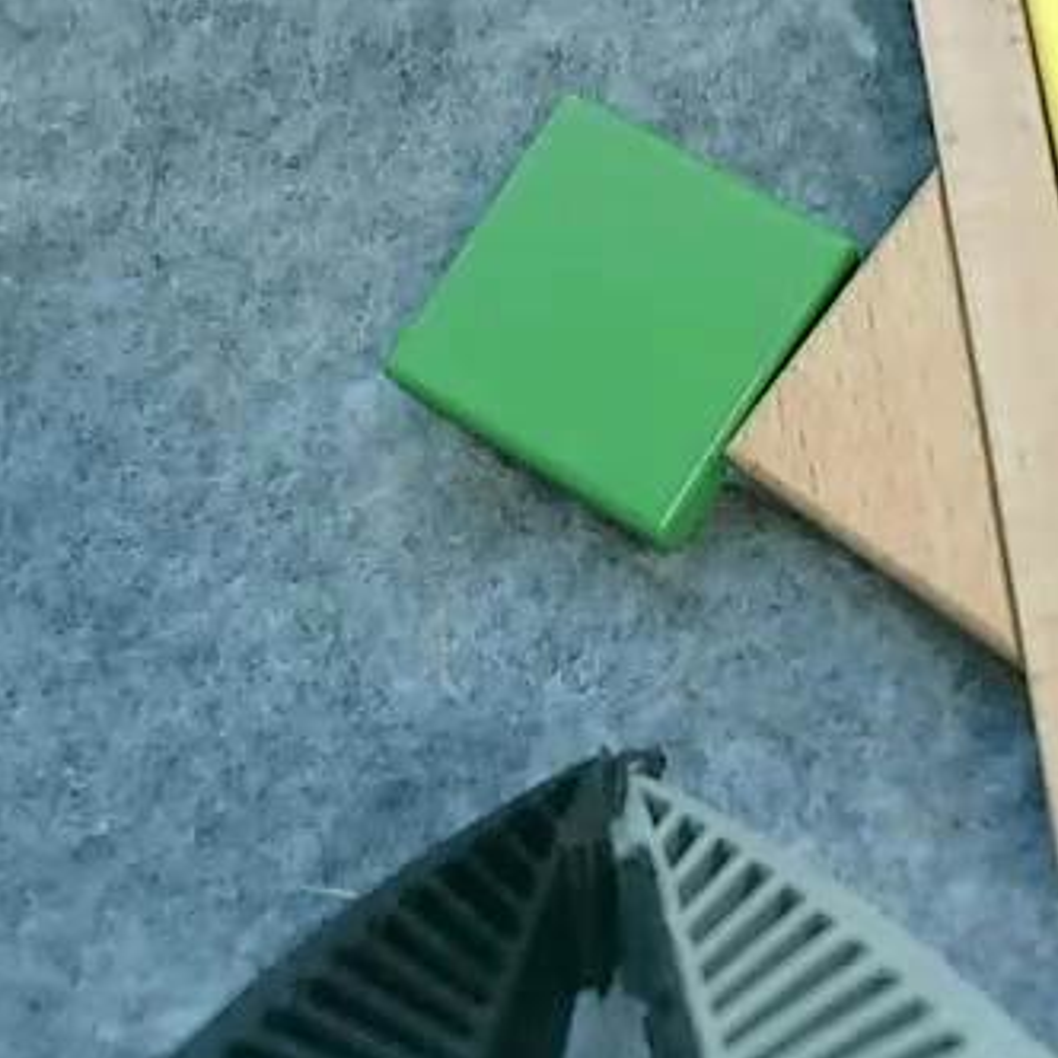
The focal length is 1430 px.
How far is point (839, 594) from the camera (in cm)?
14.1
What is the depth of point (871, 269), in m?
0.136
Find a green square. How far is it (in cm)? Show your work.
Location: (629, 294)
Edges: (528, 463), (705, 168)
Size in pixels = sqrt((705 - 528)^2 + (463 - 168)^2) = 344 px
True size ≈ 3.4 cm
Depth = focal length * true size / size in pixels = 1430 * 3.4 / 344 = 14.1 cm
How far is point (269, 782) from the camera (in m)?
0.153
